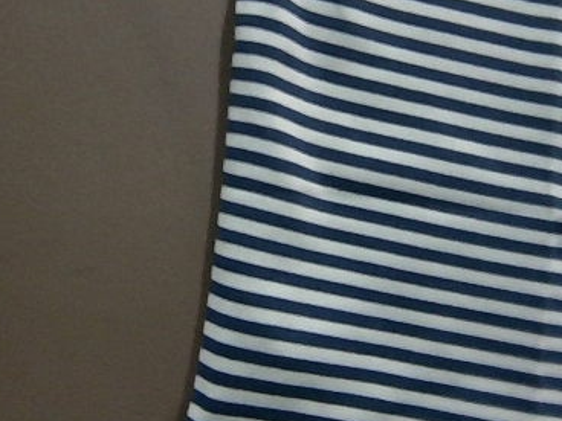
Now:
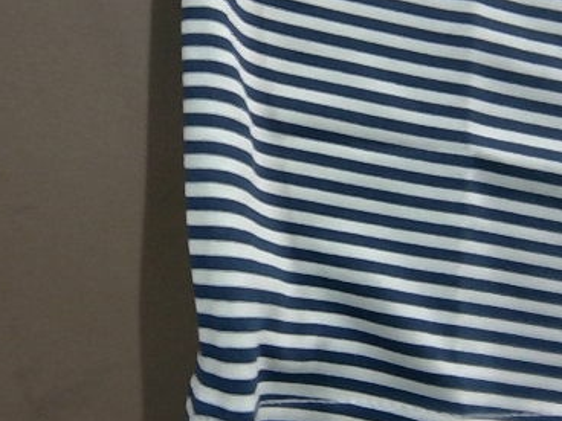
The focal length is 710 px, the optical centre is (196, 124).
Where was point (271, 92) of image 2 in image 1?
[342, 149]
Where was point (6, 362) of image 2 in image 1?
out of view
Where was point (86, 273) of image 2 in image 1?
[147, 340]
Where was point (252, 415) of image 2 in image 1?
out of view
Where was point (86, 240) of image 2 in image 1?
[147, 304]
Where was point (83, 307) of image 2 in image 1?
[143, 376]
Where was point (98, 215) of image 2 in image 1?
[160, 278]
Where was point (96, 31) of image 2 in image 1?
[161, 83]
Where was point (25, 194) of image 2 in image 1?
[84, 255]
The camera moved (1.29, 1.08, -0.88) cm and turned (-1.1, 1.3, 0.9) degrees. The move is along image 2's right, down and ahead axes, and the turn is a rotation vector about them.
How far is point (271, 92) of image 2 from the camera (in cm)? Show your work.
In image 1: (342, 149)
Lens distortion: small
Corrected for the turn = (342, 149) rotated by (1.1, -1.3, -0.9) degrees = (325, 133)
Shift in x = 325 - 271 = 54 px
Pixels from centre = 325 - 196 = 129 px
Depth = (focal length * move right - pixels from centre * move ahead) / shift = (710 * 1.29 - 129 * (-0.88)) / 54 = (915.9 - (-113.52)) / 54 = 1029.42 / 54 = 19.1 cm
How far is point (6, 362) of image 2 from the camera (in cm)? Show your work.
In image 1: out of view, so can't triangulate
Depth: about 17.5 cm
